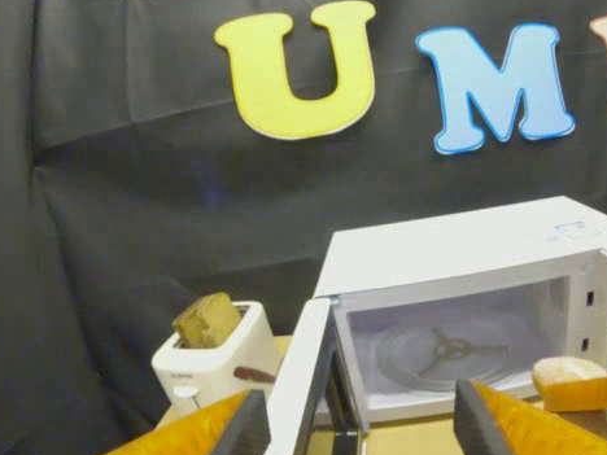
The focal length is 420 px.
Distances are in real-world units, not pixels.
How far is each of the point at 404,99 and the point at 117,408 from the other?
3.698 feet

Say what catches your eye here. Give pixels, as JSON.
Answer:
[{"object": "bun", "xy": [571, 373]}]

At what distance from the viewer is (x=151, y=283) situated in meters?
0.87

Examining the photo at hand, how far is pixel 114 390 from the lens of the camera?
938 mm

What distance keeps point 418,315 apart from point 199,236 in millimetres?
475

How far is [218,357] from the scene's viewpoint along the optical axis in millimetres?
538

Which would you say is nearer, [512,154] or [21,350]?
[21,350]

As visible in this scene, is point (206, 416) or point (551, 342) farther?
point (551, 342)

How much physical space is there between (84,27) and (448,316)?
107.7 cm

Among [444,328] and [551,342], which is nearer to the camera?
[551,342]

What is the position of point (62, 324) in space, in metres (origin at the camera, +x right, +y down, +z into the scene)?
(-0.553, 0.252, 0.808)

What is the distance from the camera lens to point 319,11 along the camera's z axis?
31.63 inches

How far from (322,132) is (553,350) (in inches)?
24.86

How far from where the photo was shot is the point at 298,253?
85.7 cm

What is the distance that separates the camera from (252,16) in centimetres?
80.9

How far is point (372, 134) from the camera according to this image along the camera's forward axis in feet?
2.74

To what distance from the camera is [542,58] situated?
783 mm

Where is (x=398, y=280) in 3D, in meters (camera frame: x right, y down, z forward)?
(0.107, 0.069, 0.457)
